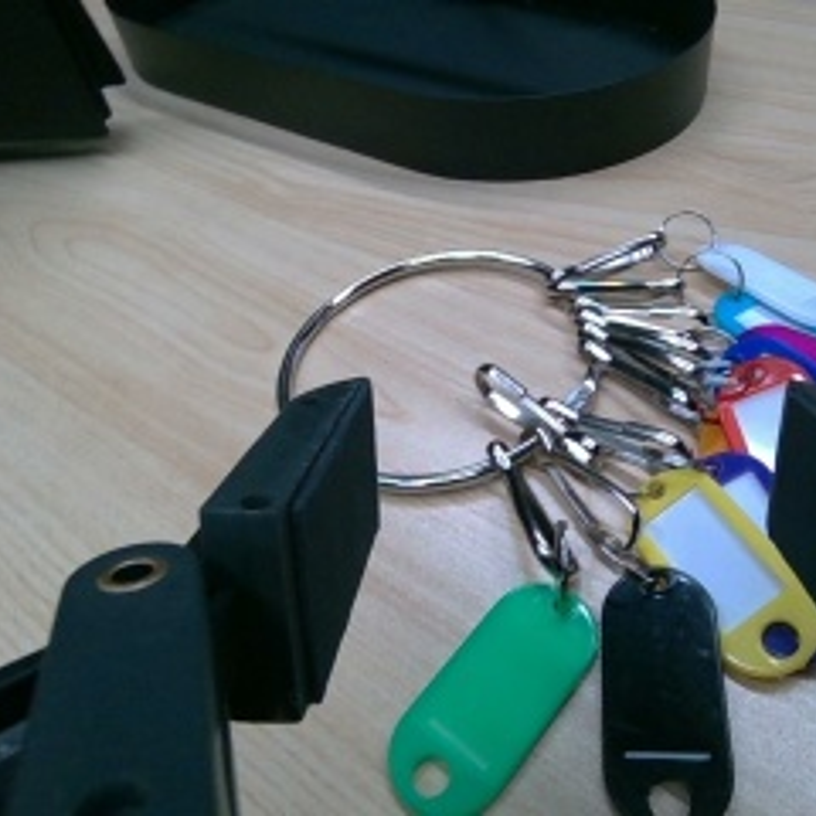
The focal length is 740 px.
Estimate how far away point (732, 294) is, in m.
0.202
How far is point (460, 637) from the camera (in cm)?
14.4
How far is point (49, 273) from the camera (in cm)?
23.7
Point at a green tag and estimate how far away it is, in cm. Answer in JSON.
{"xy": [474, 722], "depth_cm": 12.8}
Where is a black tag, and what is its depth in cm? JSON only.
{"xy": [664, 691], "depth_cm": 12.9}
